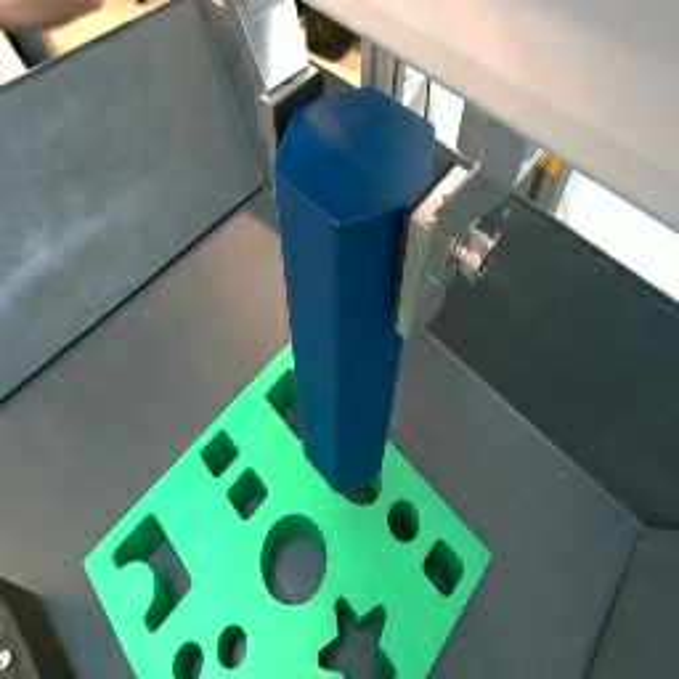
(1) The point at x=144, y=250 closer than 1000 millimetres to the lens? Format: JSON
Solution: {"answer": true}
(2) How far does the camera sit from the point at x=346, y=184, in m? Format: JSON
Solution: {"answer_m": 0.118}
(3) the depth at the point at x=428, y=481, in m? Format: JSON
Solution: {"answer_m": 0.406}
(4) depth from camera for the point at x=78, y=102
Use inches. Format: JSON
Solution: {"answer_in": 18.5}
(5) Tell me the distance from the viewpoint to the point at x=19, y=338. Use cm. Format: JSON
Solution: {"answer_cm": 45.1}
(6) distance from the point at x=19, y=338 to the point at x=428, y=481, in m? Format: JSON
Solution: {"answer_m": 0.453}
